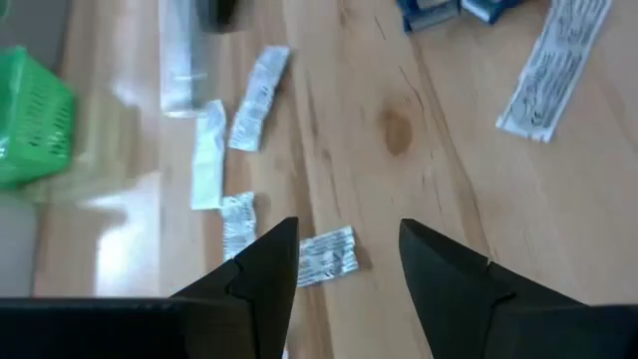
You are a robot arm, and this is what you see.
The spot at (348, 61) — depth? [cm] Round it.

23cm

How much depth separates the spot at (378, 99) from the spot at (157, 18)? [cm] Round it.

11cm

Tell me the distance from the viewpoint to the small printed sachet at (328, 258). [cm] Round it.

20cm

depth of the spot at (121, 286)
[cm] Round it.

26cm

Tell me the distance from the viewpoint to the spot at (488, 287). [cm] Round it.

6cm

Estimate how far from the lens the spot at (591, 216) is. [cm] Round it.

16cm

